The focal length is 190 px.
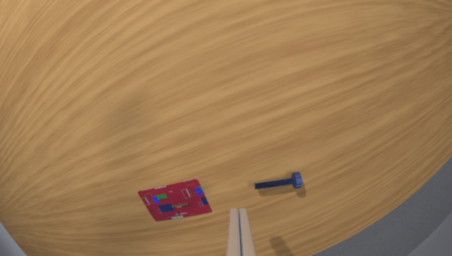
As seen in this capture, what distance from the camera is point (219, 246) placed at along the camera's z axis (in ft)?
0.806

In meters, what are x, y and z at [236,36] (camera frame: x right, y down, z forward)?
(0.009, -0.088, 0.165)

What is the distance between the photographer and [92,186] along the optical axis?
0.215 metres

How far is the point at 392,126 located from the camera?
0.193m

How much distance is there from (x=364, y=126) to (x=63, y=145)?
408mm

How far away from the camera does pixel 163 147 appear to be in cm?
19.7

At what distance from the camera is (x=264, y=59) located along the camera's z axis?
17.1 cm

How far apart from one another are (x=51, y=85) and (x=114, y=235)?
0.255m

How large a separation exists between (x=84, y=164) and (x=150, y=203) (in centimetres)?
10.7

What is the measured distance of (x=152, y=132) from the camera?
192 millimetres

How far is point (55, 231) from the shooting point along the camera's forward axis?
26.1cm

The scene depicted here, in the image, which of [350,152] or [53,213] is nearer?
[350,152]

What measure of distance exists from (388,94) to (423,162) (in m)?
0.208

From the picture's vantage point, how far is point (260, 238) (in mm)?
241

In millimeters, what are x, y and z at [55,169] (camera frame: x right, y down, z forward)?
(-275, 67, 209)

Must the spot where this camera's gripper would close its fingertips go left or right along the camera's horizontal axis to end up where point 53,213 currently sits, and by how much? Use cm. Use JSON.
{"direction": "left", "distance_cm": 36.4}

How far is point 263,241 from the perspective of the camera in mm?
244

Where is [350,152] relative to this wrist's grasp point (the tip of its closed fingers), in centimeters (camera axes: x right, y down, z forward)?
(14.9, -3.9, 5.8)

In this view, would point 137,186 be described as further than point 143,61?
Yes

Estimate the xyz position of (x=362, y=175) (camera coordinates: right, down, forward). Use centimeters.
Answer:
(19.5, 6.8, 21.4)

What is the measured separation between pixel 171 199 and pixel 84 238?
258mm

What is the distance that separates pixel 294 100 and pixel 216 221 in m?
0.179

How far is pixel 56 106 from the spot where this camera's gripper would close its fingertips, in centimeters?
26.1
